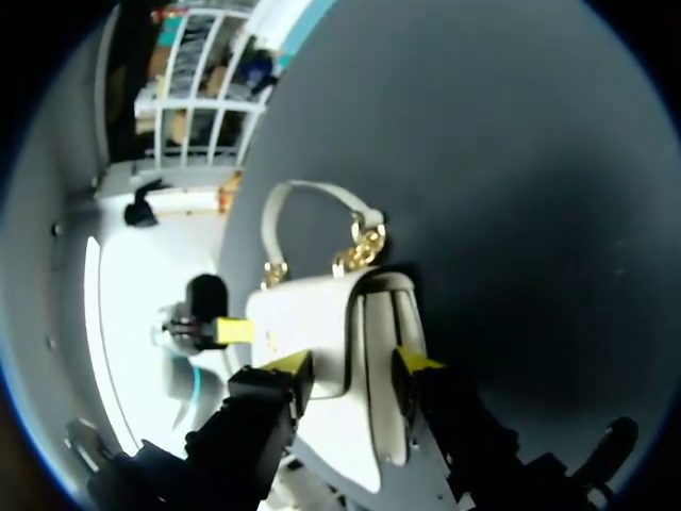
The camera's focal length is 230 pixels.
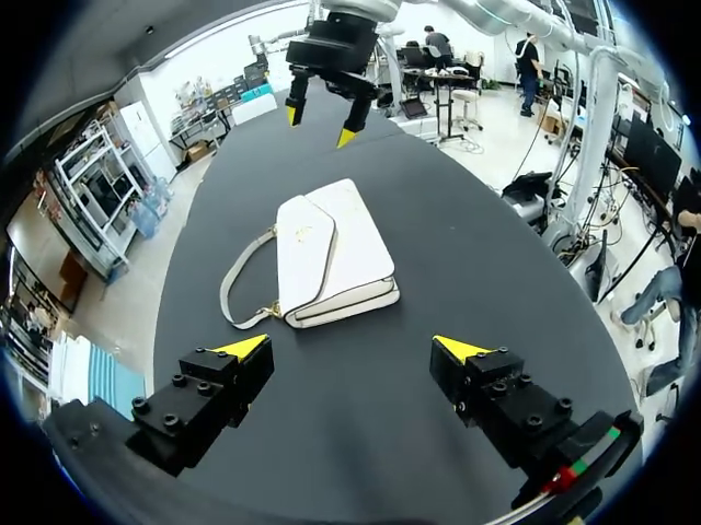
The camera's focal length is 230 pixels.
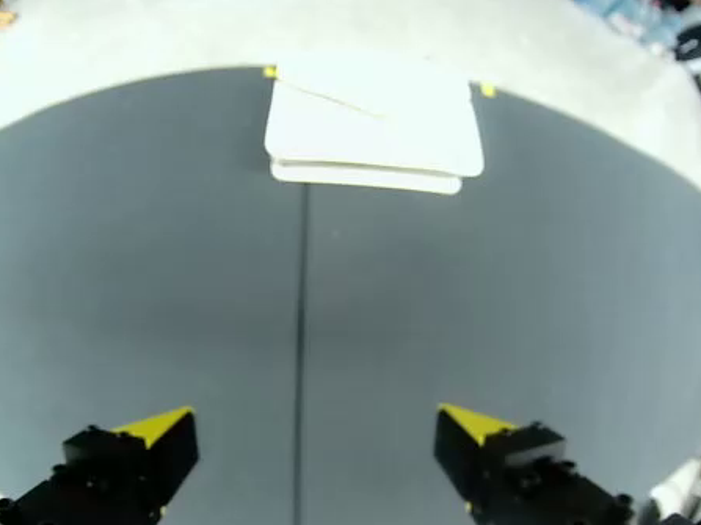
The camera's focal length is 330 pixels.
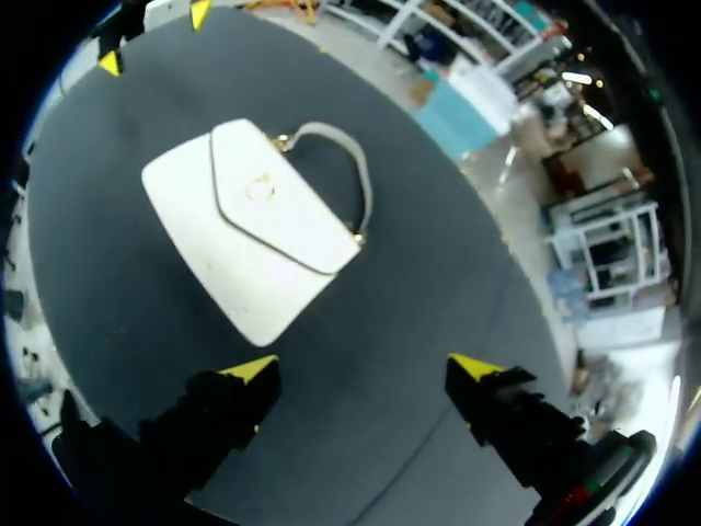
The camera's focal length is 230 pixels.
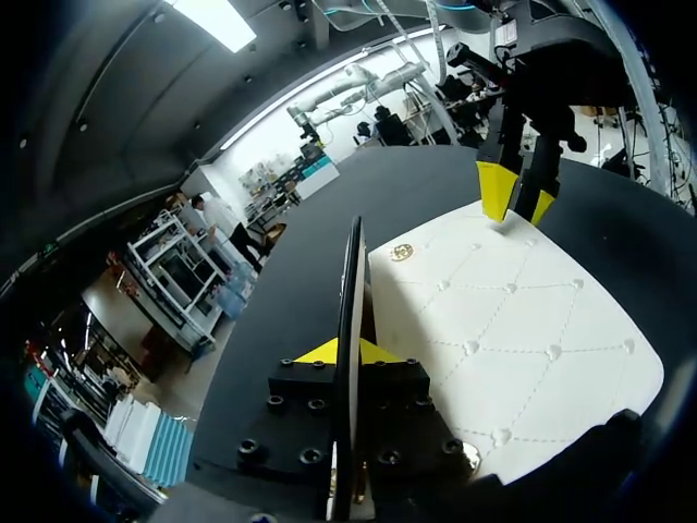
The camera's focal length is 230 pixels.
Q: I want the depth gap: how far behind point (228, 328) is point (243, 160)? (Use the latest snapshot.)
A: 236.2 cm
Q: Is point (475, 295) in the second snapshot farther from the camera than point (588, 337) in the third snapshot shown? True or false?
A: False
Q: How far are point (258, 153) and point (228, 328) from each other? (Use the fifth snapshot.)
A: 449.2 cm
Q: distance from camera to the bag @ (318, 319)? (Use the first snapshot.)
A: 11.2 cm
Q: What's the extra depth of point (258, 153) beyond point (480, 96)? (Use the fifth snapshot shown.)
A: 388.8 cm
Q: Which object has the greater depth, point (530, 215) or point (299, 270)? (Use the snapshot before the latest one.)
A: Point (530, 215)
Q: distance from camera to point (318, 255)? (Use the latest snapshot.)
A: 49.0 cm
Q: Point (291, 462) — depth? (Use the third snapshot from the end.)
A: 30.7 cm
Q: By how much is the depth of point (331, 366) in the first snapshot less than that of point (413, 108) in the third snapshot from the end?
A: 18.5 cm
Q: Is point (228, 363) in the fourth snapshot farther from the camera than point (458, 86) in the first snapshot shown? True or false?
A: True
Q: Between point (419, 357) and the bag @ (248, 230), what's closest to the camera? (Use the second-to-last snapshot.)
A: The bag @ (248, 230)
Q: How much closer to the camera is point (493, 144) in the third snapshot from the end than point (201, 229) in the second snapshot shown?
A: 12.0 cm
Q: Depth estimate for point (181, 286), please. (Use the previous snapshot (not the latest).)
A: 18.0 cm
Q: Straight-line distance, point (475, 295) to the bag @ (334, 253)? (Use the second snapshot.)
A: 18.2 cm
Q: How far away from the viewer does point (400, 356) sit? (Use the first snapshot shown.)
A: 9.8 cm
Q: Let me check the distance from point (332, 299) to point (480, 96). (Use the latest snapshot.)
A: 217.1 cm
